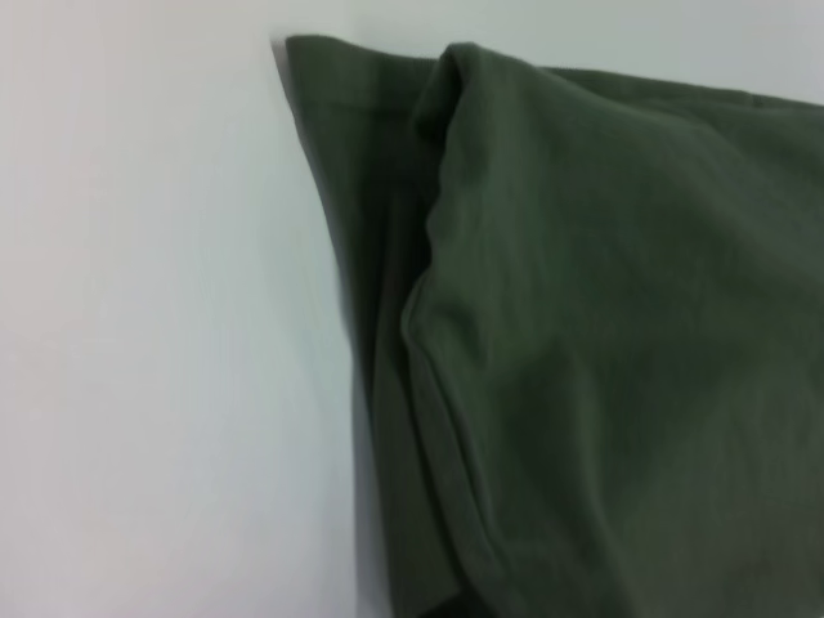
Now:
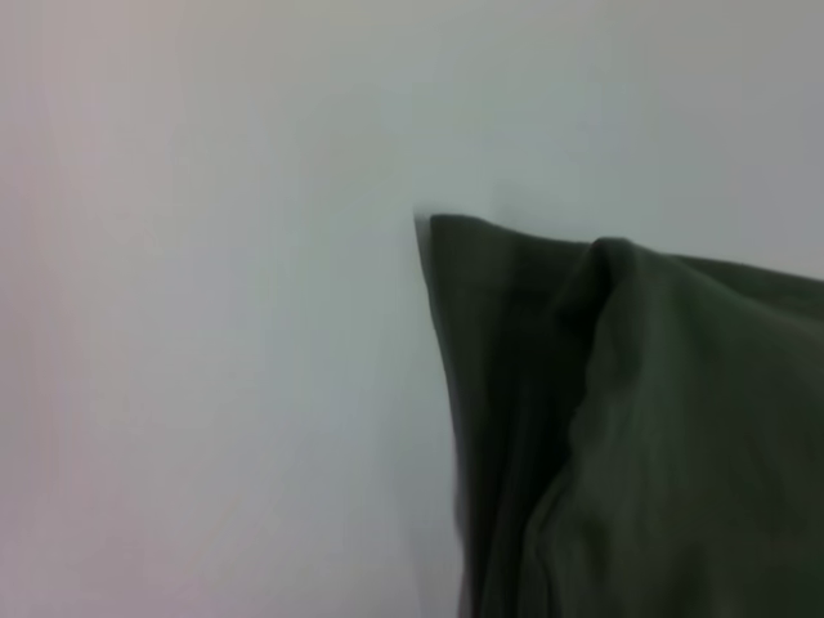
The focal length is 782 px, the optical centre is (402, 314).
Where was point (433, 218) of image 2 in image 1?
[288, 40]
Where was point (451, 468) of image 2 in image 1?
[332, 278]
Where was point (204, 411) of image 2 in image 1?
[80, 240]
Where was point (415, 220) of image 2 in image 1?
[272, 47]
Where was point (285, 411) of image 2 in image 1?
[162, 236]
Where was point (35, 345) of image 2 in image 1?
out of view
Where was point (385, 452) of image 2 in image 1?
[267, 268]
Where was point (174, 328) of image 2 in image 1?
[38, 165]
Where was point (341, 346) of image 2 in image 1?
[211, 173]
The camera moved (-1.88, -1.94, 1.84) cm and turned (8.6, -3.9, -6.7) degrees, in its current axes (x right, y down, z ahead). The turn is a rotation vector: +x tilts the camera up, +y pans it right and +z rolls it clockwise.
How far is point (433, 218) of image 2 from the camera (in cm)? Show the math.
In image 1: (288, 40)
Lens distortion: small
With the camera's turn undone = (288, 40) rotated by (-8.6, 3.9, 6.7) degrees = (370, 159)
Shift in x = 370 - 433 = -63 px
Pixels from centre = 370 - 402 = -32 px
Depth = (focal length * move right - pixels from centre * move ahead) / shift = (782 * (-1.88) - (-32) * 1.84) / (-63) = (-1470.16 - (-58.88)) / (-63) = -1411.28 / (-63) = 22.4 cm
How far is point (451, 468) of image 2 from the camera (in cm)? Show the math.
In image 1: (332, 278)
Lens distortion: small
With the camera's turn undone = (332, 278) rotated by (-8.6, 3.9, 6.7) degrees = (383, 391)
Shift in y = 391 - 468 = -77 px
Pixels from centre = 391 - 314 = 77 px
Depth = (focal length * move down - pixels from centre * move ahead) / shift = (782 * (-1.94) - 77 * 1.84) / (-77) = (-1517.08 - 141.68) / (-77) = -1658.76 / (-77) = 21.5 cm
